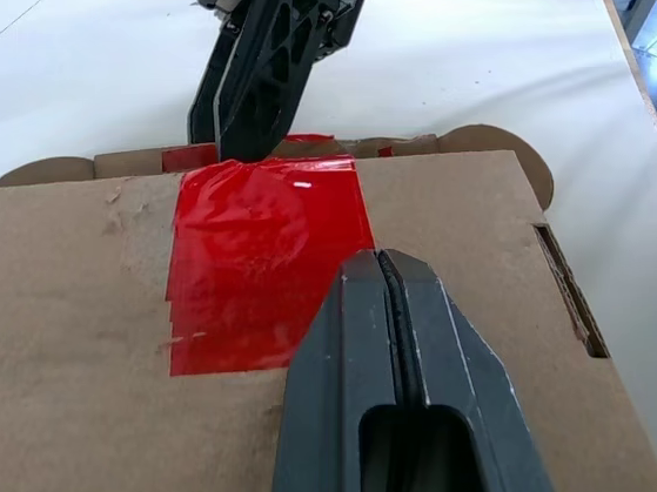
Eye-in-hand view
Question: depth from camera for the point at (202,408)
In m, please.
Answer: 0.089 meters

Question: The point at (100,329): less than 0.06 meters from camera?
Answer: no

Question: I want to know how far the point at (383,327) is from the camera. In m, please.
Answer: 0.067 meters

Question: How far into the scene is the point at (122,349), counting from the camera in m?
Answer: 0.099 meters

Question: What's the length of the vector from the point at (44,484) to the point at (352,261) in m?
Answer: 0.065 meters

Question: How much is the distance from the point at (122,349) to the point at (383,327) in m?
Answer: 0.061 meters

Question: Quick one: the point at (352,261) nearer the lens than the point at (347,32)?
Answer: yes

Question: What's the camera depth reading for the point at (44,484) in m?
Answer: 0.080 meters

